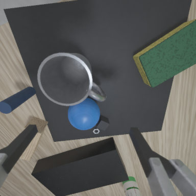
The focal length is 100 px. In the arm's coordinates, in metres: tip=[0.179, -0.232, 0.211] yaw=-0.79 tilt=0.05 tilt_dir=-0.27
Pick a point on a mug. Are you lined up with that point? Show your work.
Mug: pixel (68, 79)
Where the gripper would land: (87, 87)
Error right in the picture ≈ -0.040 m
Error up in the picture ≈ 0.020 m
Picture right, in the arm's axes = (cos(yaw), sin(yaw)) = (cos(-0.79), sin(-0.79)) = (0.704, -0.710)
Picture up, in the arm's axes = (-sin(yaw), cos(yaw)) = (0.710, 0.704)
Move = error right × picture right + error up × picture up = -0.040 × (0.704, -0.710) + 0.020 × (0.710, 0.704) = (-0.014, 0.042) m
New position = tip + move = (0.179, -0.232) + (-0.014, 0.042) = (0.165, -0.190) m
Distance to move = √((-0.014)² + 0.042²) = 0.044 m
Lined up (within 0.02 m)? 0.044 ≥ 0.02, so no
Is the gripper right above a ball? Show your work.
Ball: pixel (84, 114)
Where the gripper would land: (87, 87)
Error right in the picture ≈ -0.003 m
Error up in the picture ≈ -0.029 m
Picture right, in the arm's axes = (cos(yaw), sin(yaw)) = (cos(-0.79), sin(-0.79)) = (0.704, -0.710)
Picture up, in the arm's axes = (-sin(yaw), cos(yaw)) = (0.710, 0.704)
Move = error right × picture right + error up × picture up = -0.003 × (0.704, -0.710) + (-0.029) × (0.710, 0.704) = (-0.023, -0.018) m
New position = tip + move = (0.179, -0.232) + (-0.023, -0.018) = (0.156, -0.250) m
Distance to move = √((-0.023)² + (-0.018)²) = 0.029 m
Lined up (within 0.02 m)? 0.029 ≥ 0.02, so no
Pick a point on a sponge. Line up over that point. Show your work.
Sponge: pixel (173, 52)
Where the gripper would land: (87, 87)
Error right in the picture ≈ 0.148 m
Error up in the picture ≈ 0.076 m
Picture right, in the arm's axes = (cos(yaw), sin(yaw)) = (cos(-0.79), sin(-0.79)) = (0.704, -0.710)
Picture up, in the arm's axes = (-sin(yaw), cos(yaw)) = (0.710, 0.704)
Move = error right × picture right + error up × picture up = 0.148 × (0.704, -0.710) + 0.076 × (0.710, 0.704) = (0.158, -0.052) m
New position = tip + move = (0.179, -0.232) + (0.158, -0.052) = (0.337, -0.284) m
Distance to move = √(0.158² + (-0.052)²) = 0.166 m
Lined up to begin with (within 0.02 m)? 0.166 ≥ 0.02, so no
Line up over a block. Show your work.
Block: pixel (102, 123)
Where the gripper would land: (87, 87)
Error right in the picture ≈ 0.038 m
Error up in the picture ≈ -0.080 m
Picture right, in the arm's axes = (cos(yaw), sin(yaw)) = (cos(-0.79), sin(-0.79)) = (0.704, -0.710)
Picture up, in the arm's axes = (-sin(yaw), cos(yaw)) = (0.710, 0.704)
Move = error right × picture right + error up × picture up = 0.038 × (0.704, -0.710) + (-0.080) × (0.710, 0.704) = (-0.030, -0.083) m
New position = tip + move = (0.179, -0.232) + (-0.030, -0.083) = (0.149, -0.315) m
Distance to move = √((-0.030)² + (-0.083)²) = 0.088 m
Lined up to begin with (within 0.02 m)? 0.088 ≥ 0.02, so no
